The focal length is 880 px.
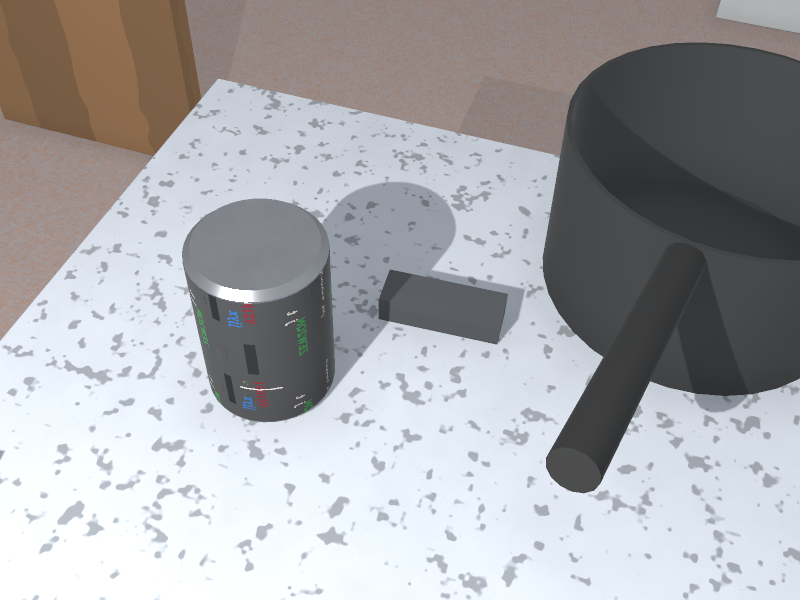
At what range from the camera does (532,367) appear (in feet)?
1.75

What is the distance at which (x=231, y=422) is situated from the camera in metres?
0.50

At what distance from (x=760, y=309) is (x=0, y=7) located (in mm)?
1875

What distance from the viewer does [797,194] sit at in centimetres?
60.3

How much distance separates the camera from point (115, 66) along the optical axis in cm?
190.2

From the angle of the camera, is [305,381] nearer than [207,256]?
No

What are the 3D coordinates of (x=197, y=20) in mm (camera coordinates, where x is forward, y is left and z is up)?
(2470, 567, 783)

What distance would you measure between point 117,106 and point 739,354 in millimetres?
1770

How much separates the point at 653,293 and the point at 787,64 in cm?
24.7

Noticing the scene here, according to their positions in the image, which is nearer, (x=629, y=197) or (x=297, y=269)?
(x=297, y=269)

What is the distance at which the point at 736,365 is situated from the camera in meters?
0.50

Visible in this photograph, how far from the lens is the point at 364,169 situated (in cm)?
65.4

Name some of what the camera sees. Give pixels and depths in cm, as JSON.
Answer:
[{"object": "can", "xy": [263, 307], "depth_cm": 42.6}, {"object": "pot", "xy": [695, 180], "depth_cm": 64.4}]

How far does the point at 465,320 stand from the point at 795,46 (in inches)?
91.20

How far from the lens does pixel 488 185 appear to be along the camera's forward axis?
25.41 inches

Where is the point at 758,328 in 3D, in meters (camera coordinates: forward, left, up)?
(0.475, -0.193, -0.015)

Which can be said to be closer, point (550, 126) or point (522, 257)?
point (522, 257)

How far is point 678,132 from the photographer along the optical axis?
24.30 inches
